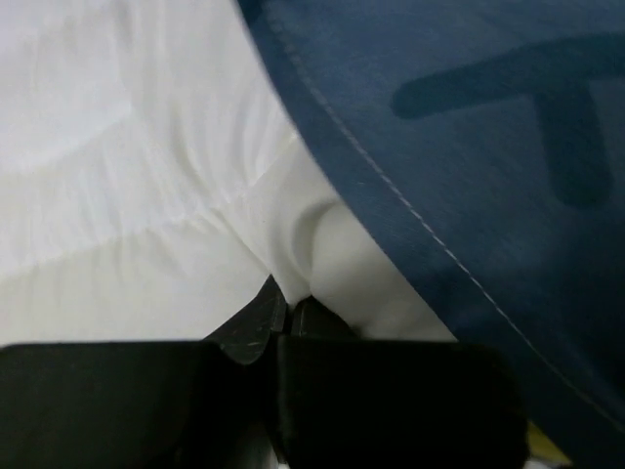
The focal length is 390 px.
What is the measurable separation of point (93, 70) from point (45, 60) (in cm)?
5.3

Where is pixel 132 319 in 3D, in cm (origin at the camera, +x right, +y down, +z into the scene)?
(-12.8, 5.8, 27.0)

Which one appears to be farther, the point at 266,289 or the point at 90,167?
the point at 90,167

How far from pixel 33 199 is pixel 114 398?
35.3cm

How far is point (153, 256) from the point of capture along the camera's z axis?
270 mm

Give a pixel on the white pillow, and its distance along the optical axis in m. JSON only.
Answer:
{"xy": [127, 186], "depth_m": 0.282}

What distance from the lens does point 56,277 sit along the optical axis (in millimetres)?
297

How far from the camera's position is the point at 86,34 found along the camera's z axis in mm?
309

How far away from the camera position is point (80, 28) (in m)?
0.312

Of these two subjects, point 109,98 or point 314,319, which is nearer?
point 314,319

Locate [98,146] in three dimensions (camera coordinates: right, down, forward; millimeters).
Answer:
(-169, -72, 299)

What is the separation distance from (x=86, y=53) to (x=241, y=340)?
0.331 m

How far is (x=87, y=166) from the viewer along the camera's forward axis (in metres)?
0.299

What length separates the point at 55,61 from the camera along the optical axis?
1.038ft

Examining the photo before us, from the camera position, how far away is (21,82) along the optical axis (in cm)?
32.5

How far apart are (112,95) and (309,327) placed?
29.1 centimetres

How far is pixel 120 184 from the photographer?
0.285m

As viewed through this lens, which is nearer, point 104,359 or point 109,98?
point 104,359

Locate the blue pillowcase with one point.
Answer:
(469, 147)
